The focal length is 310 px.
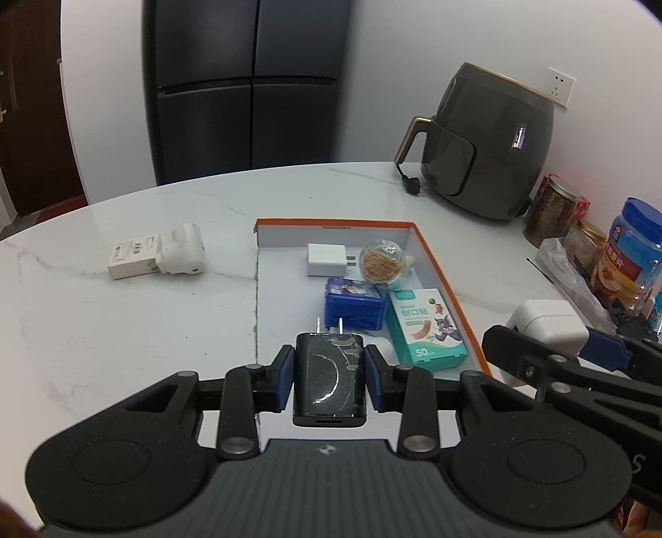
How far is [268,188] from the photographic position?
0.545m

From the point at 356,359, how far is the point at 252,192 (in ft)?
1.522

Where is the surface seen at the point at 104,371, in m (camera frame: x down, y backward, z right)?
(0.094, -0.259, -0.244)

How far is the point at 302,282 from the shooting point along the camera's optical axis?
1.257 feet

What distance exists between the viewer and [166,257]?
34.1 cm

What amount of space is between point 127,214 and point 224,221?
191mm

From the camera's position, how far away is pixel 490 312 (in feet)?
1.281

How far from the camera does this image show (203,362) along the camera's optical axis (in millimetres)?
292

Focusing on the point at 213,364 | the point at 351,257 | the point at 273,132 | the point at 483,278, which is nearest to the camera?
the point at 213,364

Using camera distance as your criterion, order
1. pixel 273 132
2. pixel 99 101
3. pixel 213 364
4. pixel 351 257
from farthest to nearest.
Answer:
1. pixel 273 132
2. pixel 99 101
3. pixel 351 257
4. pixel 213 364

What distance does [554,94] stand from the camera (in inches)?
18.84

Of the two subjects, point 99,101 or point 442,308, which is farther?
point 99,101

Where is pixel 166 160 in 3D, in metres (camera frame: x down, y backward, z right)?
(-0.523, -1.106, -0.697)

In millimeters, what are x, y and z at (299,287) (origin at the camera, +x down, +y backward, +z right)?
(4, -378, -38)

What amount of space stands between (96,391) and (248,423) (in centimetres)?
29.4

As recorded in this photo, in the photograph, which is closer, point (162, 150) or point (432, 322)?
point (432, 322)

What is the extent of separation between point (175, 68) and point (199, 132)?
0.305m

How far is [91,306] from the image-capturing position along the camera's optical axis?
0.311 meters

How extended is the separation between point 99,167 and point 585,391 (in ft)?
4.707

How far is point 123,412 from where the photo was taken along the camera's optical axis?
0.205ft

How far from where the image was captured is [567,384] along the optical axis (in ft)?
0.221

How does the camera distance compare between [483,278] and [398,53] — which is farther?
[398,53]

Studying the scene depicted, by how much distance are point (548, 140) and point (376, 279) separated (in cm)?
47.4
